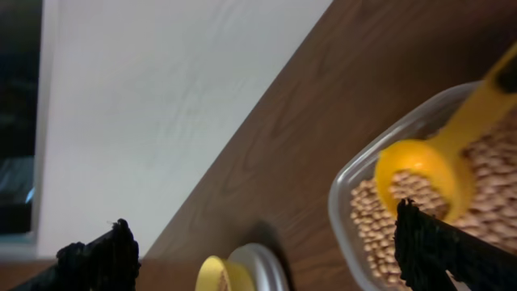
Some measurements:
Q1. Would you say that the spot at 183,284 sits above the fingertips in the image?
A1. no

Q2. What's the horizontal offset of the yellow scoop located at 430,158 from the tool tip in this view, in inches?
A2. 5.0 inches to the right

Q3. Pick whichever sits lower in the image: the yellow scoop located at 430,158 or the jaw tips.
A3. the jaw tips

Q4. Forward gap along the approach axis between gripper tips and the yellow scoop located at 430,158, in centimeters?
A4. 9.8 centimeters

